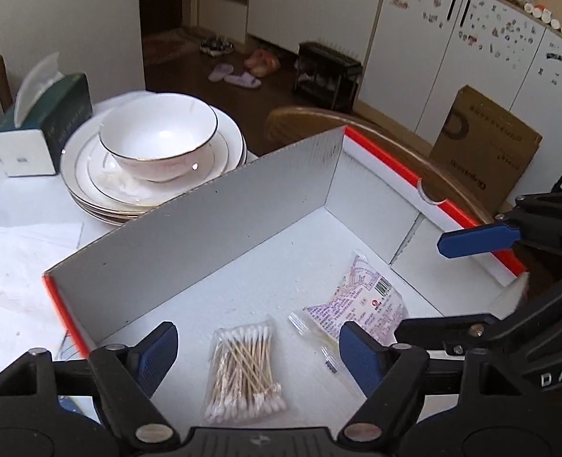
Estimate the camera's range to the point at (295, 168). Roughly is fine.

around 31 centimetres

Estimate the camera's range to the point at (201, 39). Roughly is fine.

around 254 centimetres

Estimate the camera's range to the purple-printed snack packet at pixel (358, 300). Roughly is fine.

around 27 centimetres

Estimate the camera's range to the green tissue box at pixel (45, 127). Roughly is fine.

around 34 centimetres

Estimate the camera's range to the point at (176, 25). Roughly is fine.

around 264 centimetres

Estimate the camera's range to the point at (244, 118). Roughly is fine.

around 185 centimetres

